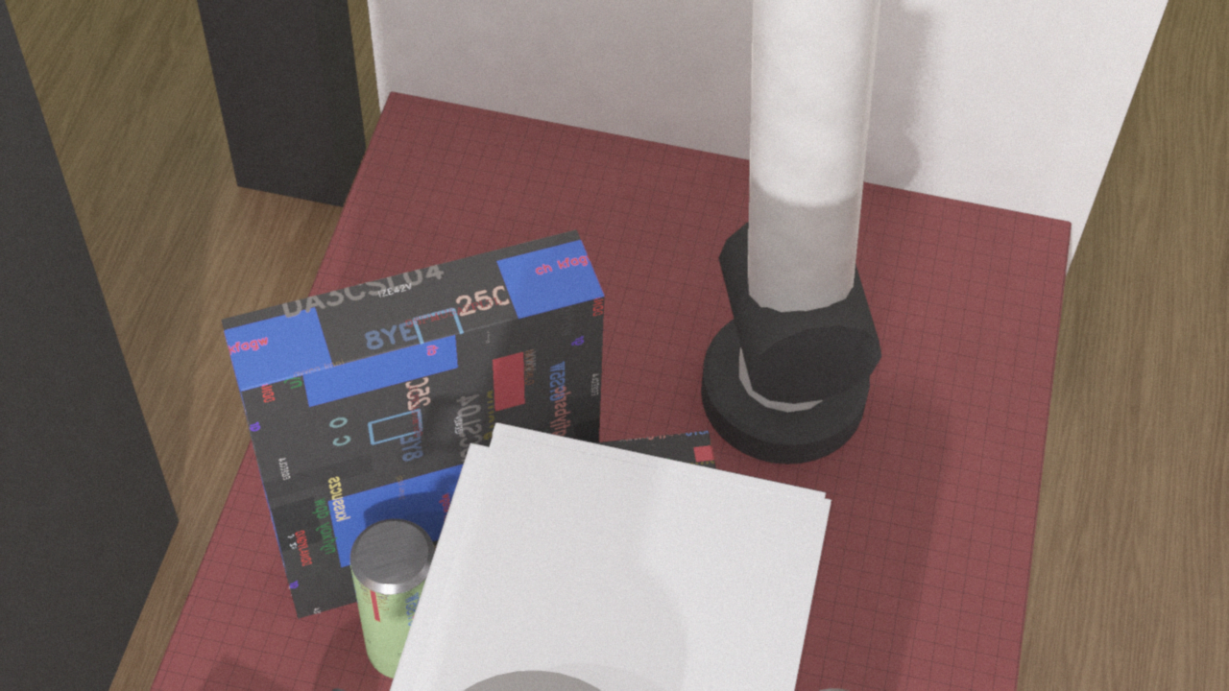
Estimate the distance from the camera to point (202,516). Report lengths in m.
2.4

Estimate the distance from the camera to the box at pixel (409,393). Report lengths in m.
1.1

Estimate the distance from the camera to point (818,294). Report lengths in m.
1.2

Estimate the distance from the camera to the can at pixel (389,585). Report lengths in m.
1.2

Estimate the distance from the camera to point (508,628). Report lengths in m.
0.9

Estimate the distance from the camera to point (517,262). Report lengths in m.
1.1

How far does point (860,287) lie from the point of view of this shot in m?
1.3

